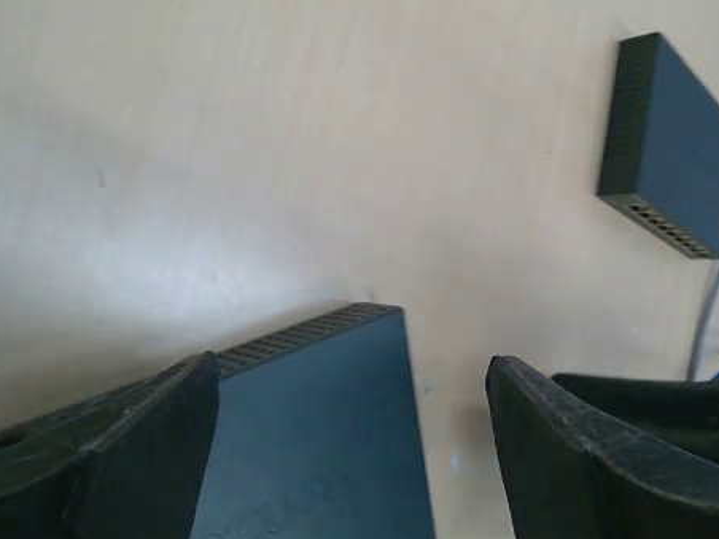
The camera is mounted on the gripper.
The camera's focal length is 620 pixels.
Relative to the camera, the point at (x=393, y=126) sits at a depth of 10.1 in.
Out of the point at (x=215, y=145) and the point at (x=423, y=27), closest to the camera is the point at (x=215, y=145).
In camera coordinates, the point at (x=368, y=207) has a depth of 9.7 in.
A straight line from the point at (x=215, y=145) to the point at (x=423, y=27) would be 4.5 in long.
